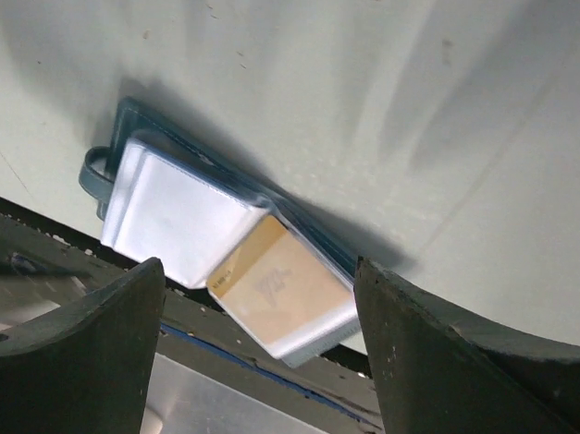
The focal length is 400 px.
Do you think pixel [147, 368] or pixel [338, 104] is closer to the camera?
pixel [147, 368]
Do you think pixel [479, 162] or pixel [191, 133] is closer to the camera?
pixel [479, 162]
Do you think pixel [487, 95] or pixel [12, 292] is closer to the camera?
pixel [487, 95]
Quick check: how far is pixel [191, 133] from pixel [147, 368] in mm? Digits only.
101
